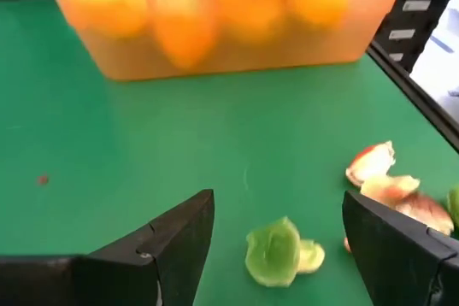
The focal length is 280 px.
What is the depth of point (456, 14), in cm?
238.9
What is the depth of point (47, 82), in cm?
22.2
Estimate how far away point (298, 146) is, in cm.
18.9
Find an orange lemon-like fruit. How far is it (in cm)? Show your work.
Pixel: (185, 16)
Edge pixels: (154, 33), (217, 33)
Apparent span = 217 - 154 = 63 px
Actual span: about 4.6 cm
Distance = focal length * actual span / apparent span = 280 * 4.6 / 63 = 20.4 cm
